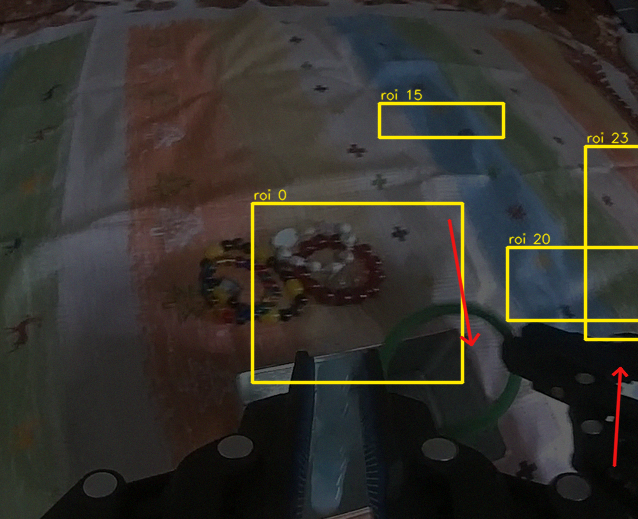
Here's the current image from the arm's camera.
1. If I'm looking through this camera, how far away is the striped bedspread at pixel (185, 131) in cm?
I'd estimate 43.0 cm.
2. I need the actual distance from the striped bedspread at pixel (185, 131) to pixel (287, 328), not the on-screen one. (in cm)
That's roughly 24.1 cm.
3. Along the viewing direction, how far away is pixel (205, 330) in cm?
Its depth is about 31.4 cm.
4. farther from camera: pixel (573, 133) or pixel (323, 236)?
My answer is pixel (573, 133).
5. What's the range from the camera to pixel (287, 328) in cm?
Close to 32.7 cm.
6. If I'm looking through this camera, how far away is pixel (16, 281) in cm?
Approximately 29.4 cm.
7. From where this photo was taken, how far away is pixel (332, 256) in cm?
Around 37.0 cm.
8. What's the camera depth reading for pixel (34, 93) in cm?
Depth: 43.5 cm.
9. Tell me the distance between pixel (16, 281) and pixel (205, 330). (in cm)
Best guess: 16.7 cm.
